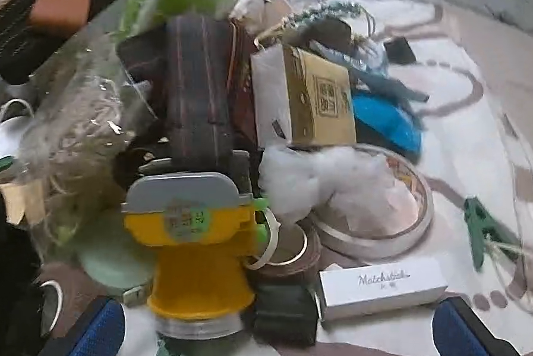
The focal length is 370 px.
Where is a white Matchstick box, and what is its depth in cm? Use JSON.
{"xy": [410, 283], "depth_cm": 16.3}
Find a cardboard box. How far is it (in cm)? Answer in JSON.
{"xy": [301, 91], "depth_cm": 18.7}
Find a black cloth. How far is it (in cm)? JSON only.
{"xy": [8, 46], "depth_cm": 19.3}
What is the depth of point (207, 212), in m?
0.13
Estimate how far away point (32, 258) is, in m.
0.14
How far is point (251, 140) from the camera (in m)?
0.16
